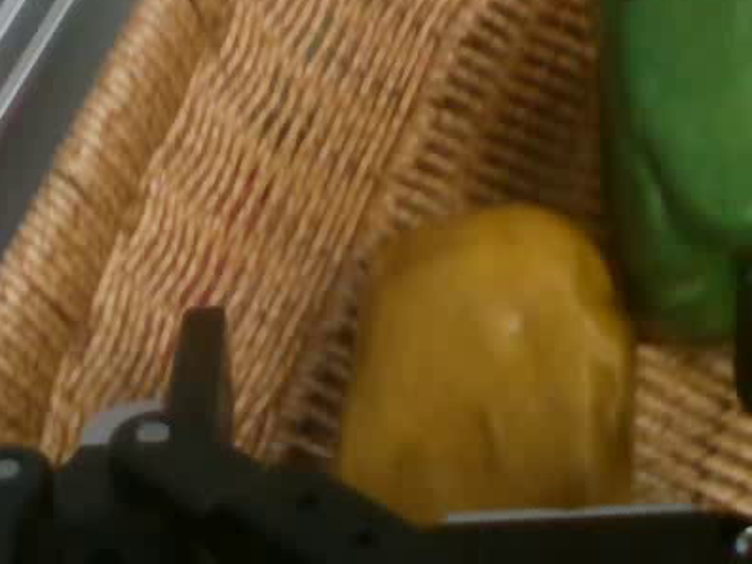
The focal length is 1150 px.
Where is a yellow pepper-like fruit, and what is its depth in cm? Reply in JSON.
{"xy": [494, 369], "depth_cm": 20.2}
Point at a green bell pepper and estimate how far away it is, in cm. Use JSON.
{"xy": [741, 99], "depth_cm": 20.6}
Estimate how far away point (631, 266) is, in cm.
21.6
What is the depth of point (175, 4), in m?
0.232
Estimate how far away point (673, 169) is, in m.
0.205
